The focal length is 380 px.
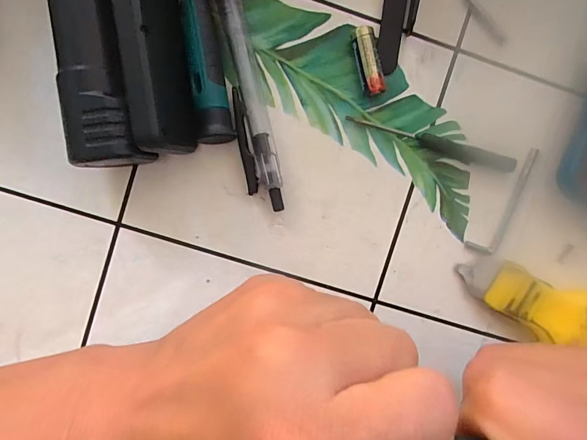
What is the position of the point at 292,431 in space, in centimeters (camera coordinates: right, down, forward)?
(0.0, 4.5, 8.0)

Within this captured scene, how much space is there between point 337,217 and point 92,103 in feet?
0.353

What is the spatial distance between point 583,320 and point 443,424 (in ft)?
0.370

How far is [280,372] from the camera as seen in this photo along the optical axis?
87mm

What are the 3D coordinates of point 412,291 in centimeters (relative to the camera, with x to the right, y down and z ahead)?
(5.6, 3.4, 17.5)

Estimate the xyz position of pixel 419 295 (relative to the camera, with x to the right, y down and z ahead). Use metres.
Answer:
(0.060, 0.035, 0.175)

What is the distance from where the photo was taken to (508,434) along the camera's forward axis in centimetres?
9.3

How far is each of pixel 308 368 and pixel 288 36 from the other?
14.1 centimetres

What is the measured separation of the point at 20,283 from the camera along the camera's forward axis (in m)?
0.179

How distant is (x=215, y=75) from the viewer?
0.529 feet

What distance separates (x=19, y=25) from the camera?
16.8 cm

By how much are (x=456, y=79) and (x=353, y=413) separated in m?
0.149

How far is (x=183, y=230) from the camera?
0.575ft

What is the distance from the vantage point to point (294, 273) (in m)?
0.174

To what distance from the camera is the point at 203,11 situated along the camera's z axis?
0.519 feet

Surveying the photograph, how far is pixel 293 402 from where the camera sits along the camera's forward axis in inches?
3.30

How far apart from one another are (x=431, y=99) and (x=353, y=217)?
0.064m

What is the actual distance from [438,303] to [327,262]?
0.056m
